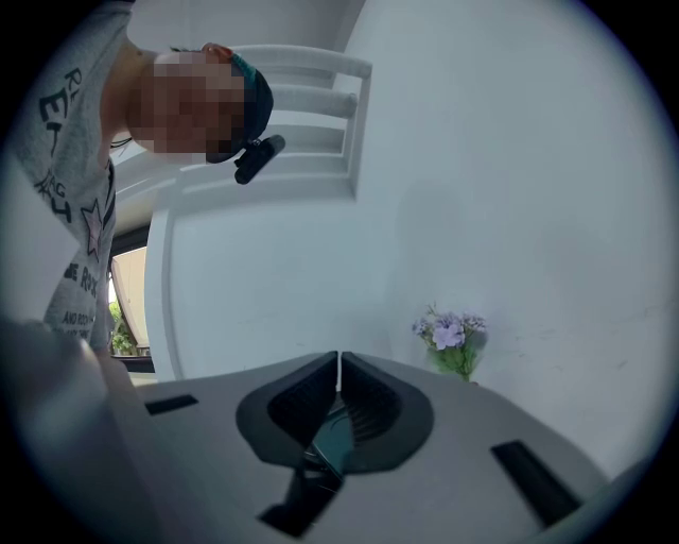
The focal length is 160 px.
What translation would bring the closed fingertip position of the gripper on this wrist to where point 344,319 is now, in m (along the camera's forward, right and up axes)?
(0.572, 0.019, -0.159)

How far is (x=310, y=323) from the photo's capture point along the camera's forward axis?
2.082ft

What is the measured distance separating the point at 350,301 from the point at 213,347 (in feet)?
1.987

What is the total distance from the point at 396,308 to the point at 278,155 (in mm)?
1018

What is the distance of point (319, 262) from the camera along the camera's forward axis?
705mm

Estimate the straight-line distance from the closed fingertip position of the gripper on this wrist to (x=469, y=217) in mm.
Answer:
379

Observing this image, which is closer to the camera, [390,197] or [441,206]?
[441,206]

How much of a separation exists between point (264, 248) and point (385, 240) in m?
0.509

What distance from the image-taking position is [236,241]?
0.612 metres

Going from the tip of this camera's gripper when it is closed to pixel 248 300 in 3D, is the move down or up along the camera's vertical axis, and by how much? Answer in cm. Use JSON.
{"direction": "down", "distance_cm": 6.5}

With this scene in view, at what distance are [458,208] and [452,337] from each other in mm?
282

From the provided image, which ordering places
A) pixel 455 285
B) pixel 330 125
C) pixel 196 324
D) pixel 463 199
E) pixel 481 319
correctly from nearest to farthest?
1. pixel 481 319
2. pixel 463 199
3. pixel 455 285
4. pixel 196 324
5. pixel 330 125

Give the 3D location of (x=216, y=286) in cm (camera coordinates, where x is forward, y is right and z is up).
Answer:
(54.9, -50.3, -6.3)

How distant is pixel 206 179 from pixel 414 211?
0.989m

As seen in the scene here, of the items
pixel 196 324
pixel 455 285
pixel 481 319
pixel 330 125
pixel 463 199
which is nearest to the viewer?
pixel 481 319

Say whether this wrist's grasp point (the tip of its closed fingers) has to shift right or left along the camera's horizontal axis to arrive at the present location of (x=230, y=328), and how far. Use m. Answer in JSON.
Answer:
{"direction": "left", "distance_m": 0.426}

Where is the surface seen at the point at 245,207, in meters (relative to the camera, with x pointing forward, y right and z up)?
(0.657, -0.450, 0.296)

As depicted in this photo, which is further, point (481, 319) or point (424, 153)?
point (424, 153)

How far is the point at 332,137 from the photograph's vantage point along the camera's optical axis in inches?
32.60

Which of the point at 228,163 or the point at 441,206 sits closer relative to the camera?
the point at 441,206

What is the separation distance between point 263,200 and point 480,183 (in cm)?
81.6

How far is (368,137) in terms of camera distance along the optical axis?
0.596 meters

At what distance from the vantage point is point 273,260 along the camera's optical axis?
64.6 cm

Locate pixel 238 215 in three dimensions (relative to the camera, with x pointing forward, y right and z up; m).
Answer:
(0.639, -0.475, 0.255)

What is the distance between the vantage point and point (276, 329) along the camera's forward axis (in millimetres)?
589

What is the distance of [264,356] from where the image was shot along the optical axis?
55.0 centimetres

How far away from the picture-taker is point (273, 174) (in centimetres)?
73.8
